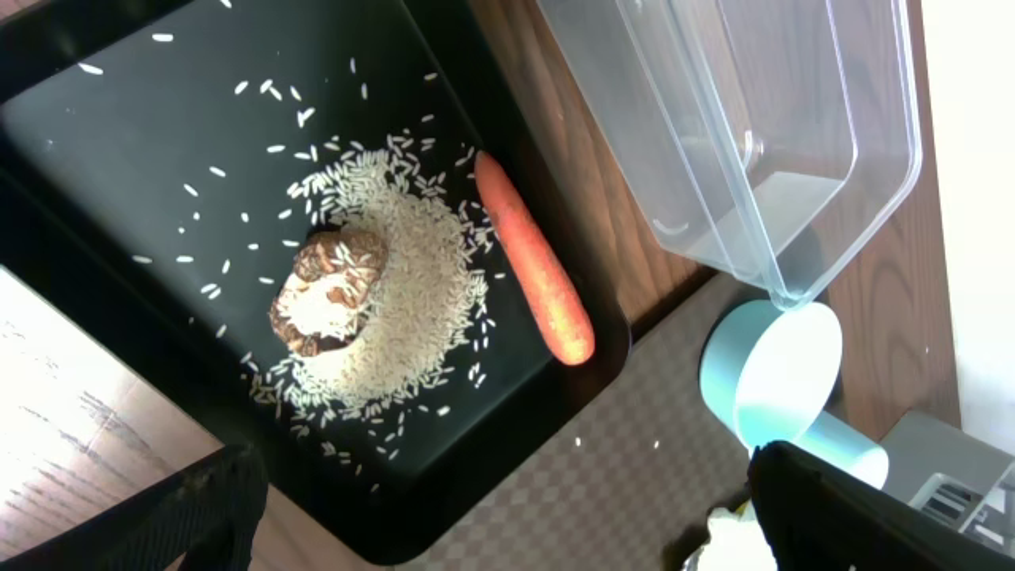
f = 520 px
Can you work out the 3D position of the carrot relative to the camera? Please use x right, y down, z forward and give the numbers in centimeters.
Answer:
2.2, 0.5, 28.7
